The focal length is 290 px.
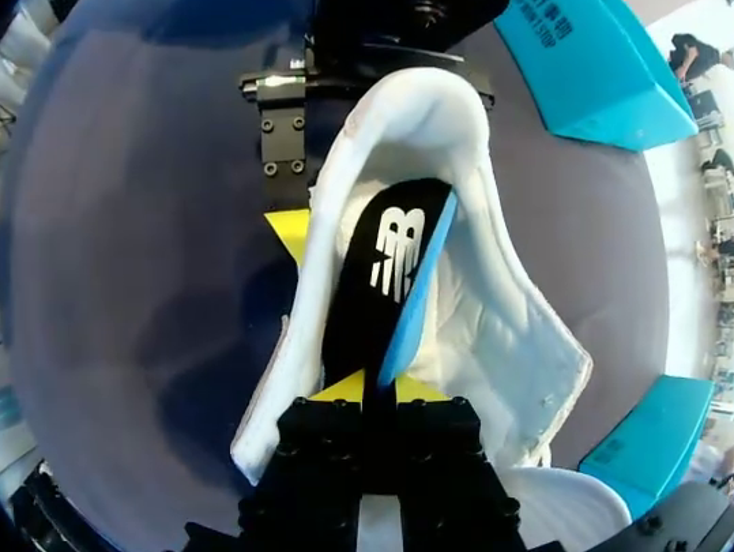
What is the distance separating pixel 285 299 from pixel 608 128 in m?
0.36

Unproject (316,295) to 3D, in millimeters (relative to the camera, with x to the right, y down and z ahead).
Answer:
(-16, 6, 93)

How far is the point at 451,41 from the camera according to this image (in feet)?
0.32

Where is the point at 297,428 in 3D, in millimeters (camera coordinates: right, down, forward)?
(-21, 45, 74)

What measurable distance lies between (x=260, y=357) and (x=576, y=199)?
0.32 m

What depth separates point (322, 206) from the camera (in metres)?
0.09

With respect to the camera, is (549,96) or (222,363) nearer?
(222,363)

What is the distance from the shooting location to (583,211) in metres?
0.23

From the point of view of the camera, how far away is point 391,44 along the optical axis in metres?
0.10

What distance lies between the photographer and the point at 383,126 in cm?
8.6

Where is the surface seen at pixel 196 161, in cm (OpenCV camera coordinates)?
(-11.7, -7.6, 15.9)

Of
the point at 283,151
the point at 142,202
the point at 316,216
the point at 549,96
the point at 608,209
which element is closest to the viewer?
the point at 316,216

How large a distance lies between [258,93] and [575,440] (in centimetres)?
42.9

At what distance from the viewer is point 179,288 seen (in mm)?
157

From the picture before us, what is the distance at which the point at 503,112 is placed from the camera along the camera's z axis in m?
0.21

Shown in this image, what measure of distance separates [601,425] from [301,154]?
0.44 m

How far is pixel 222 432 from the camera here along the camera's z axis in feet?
0.52

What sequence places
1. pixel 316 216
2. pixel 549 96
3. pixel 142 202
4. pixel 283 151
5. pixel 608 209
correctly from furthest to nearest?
pixel 608 209 → pixel 549 96 → pixel 142 202 → pixel 283 151 → pixel 316 216

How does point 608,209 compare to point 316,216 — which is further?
point 608,209

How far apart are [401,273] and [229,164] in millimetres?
139

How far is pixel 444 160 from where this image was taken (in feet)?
0.34

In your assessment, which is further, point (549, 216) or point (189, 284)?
point (549, 216)

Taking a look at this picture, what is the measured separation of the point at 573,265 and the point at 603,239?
0.07 metres
